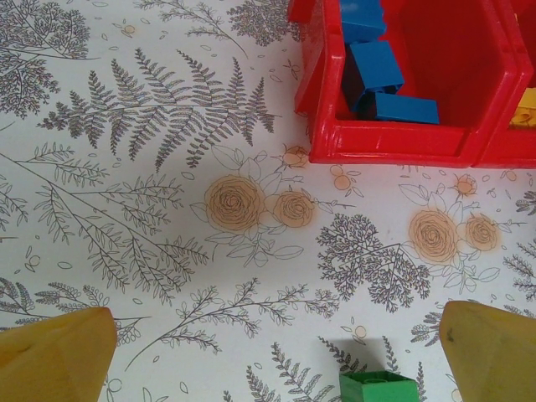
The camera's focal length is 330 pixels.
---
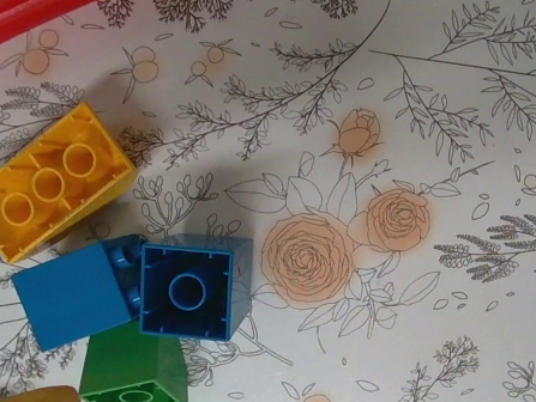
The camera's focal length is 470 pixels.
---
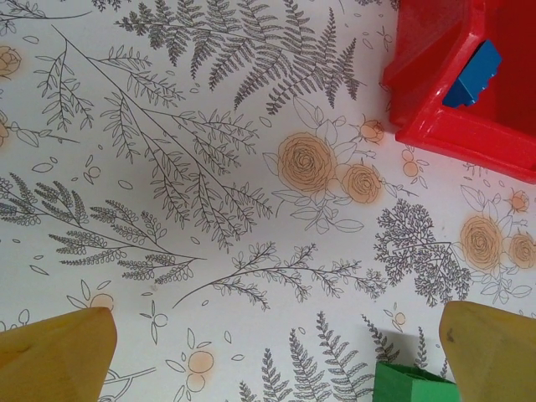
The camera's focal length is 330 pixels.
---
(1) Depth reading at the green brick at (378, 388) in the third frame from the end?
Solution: 0.169m
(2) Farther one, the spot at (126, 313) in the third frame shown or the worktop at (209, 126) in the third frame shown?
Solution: The worktop at (209, 126) in the third frame shown
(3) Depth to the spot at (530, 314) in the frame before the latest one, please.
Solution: 0.184m
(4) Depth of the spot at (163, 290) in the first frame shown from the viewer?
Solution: 0.195m
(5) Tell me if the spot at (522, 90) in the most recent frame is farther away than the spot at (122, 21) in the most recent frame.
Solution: Yep
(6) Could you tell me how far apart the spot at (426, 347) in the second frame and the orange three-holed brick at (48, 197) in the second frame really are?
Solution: 0.165m
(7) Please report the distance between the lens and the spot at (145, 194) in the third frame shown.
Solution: 0.176m
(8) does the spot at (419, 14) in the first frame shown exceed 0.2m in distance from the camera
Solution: Yep
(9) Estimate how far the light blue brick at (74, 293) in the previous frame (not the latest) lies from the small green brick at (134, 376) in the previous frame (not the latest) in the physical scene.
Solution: 0.038m
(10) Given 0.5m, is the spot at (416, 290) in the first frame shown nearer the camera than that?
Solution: Yep
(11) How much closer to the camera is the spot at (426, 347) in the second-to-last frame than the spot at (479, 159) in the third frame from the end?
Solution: 0.035m
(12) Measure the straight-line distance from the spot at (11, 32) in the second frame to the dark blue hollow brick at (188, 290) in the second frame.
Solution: 0.114m
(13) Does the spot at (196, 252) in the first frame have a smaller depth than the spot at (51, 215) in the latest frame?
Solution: Nope
